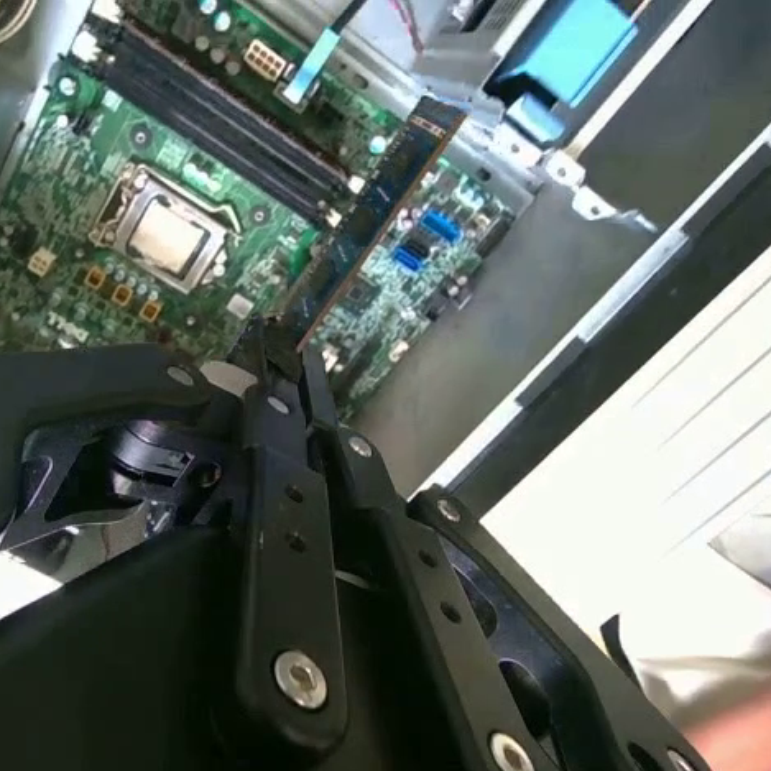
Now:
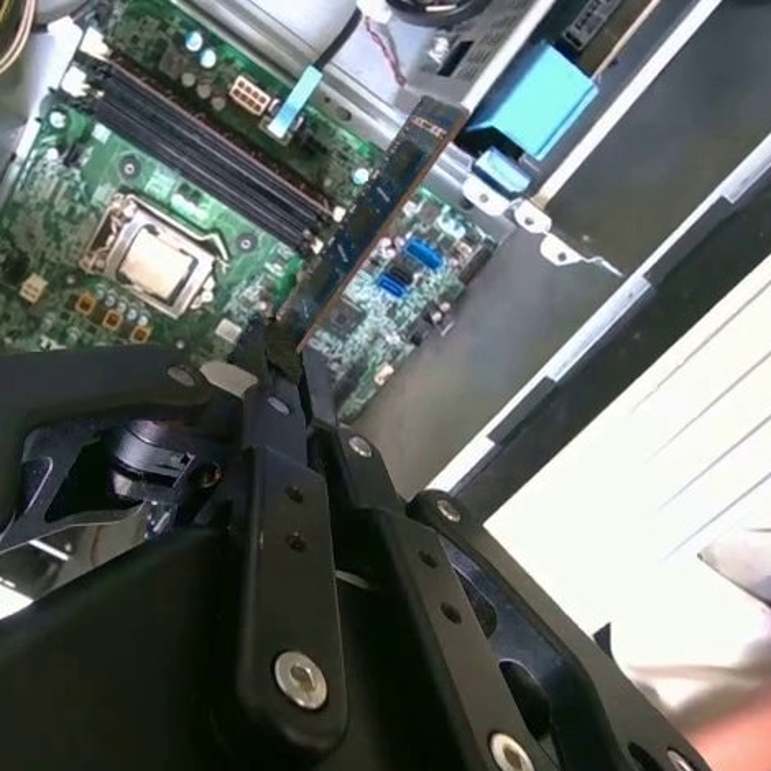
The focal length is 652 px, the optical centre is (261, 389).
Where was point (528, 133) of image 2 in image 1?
[563, 79]
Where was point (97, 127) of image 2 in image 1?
[108, 94]
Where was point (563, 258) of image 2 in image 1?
[596, 212]
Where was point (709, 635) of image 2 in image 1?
[719, 625]
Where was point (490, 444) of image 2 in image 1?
[517, 409]
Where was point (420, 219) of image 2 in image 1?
[437, 190]
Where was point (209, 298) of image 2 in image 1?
[221, 272]
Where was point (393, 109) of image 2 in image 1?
[410, 76]
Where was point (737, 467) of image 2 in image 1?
[756, 448]
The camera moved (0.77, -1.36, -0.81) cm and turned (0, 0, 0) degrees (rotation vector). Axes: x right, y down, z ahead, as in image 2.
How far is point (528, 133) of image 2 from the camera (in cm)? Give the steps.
In image 1: (563, 79)
Lens distortion: small
With the camera's turn undone = (563, 79) rotated by (0, 0, 0) degrees = (563, 79)
Shift in y = 79 − 133 = -54 px
Pixels from centre = 79 − 389 = -310 px
Depth = (focal length × move down − pixels from centre × move ahead) ÷ shift = (652 × (-1.36) − (-310) × (-0.81)) ÷ (-54) = (-886.72 − 251.1) ÷ (-54) = -1137.82 ÷ (-54) = 21.1 cm
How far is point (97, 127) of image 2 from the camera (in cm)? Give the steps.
In image 1: (108, 94)
Lens distortion: small
With the camera's turn undone = (108, 94) rotated by (0, 0, 0) degrees = (108, 94)
Shift in y = 94 − 127 = -33 px
Pixels from centre = 94 − 389 = -295 px
Depth = (focal length × move down − pixels from centre × move ahead) ÷ shift = (652 × (-1.36) − (-295) × (-0.81)) ÷ (-33) = (-886.72 − 238.95) ÷ (-33) = -1125.67 ÷ (-33) = 34.1 cm
